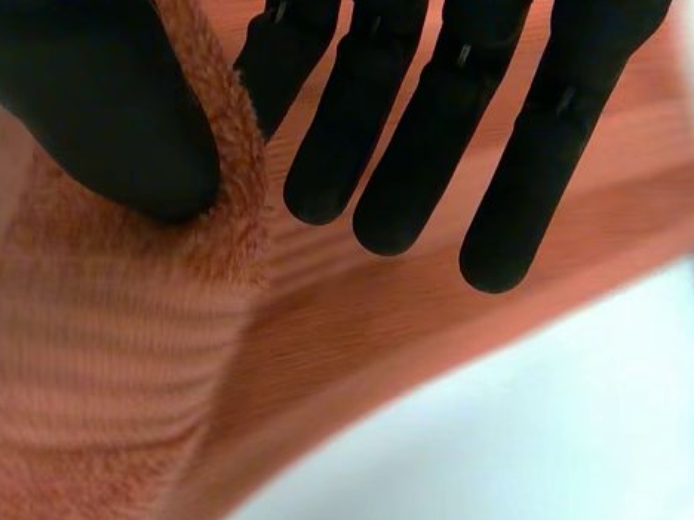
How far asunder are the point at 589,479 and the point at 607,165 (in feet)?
0.451

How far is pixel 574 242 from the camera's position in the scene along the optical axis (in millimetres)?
255

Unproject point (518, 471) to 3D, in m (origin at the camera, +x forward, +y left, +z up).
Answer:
(0.245, -0.071, -0.088)

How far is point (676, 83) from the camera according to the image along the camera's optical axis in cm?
29.7

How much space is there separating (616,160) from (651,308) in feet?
0.232

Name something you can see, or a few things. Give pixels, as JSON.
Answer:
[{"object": "towel", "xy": [97, 396]}]

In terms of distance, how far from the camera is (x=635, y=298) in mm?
272

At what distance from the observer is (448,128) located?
0.129m

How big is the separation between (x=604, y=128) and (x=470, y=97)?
16.1 cm

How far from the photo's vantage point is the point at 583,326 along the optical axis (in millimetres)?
257

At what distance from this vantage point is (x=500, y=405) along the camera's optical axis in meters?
0.242

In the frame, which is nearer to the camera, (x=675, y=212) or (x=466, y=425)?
(x=466, y=425)

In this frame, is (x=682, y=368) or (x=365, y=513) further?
(x=682, y=368)

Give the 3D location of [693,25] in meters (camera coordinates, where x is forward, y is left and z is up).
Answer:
(0.326, -0.186, 0.126)

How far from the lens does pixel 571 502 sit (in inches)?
10.02

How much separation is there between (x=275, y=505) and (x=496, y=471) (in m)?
0.093

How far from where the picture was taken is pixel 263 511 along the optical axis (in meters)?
0.204

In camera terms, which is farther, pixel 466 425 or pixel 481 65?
pixel 466 425
